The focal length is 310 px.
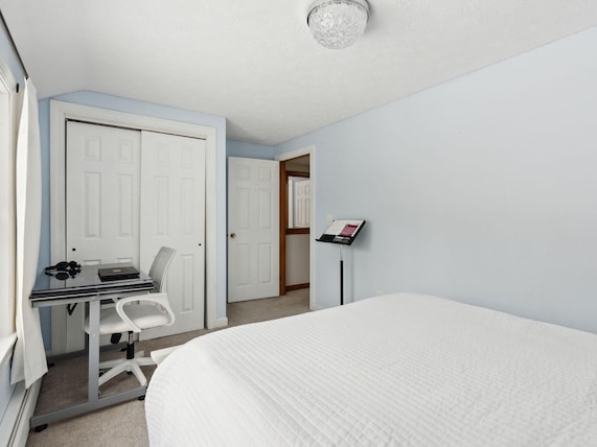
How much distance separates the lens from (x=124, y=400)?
209 cm

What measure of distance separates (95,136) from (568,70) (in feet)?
12.2

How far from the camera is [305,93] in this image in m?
2.84

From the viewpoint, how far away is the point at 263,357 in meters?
1.18

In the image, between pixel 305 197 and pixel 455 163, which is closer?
pixel 455 163

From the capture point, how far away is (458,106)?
8.16ft

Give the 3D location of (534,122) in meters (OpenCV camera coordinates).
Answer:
(1.57, -0.67, 2.05)

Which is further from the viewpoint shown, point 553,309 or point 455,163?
point 455,163

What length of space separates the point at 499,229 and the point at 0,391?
122 inches

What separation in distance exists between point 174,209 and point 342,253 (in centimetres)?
187

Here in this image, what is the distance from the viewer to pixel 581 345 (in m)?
1.30

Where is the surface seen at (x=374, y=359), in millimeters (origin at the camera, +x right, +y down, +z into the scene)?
(285, 510, 1160)

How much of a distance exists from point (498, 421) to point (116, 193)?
3.27 metres

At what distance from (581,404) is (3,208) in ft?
8.77

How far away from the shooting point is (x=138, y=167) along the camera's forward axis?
314cm

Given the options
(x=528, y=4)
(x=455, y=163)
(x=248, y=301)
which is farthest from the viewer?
(x=248, y=301)

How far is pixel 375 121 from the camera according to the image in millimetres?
3193

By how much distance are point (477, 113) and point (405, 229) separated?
1.11 m

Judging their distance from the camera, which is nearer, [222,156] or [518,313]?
[518,313]

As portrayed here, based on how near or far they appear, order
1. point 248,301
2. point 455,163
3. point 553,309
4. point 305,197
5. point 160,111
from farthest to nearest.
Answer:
1. point 305,197
2. point 248,301
3. point 160,111
4. point 455,163
5. point 553,309

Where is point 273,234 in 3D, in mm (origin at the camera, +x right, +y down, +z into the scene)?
(-377, 167, 4706)

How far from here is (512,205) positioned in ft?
7.10

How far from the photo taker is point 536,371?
107 cm
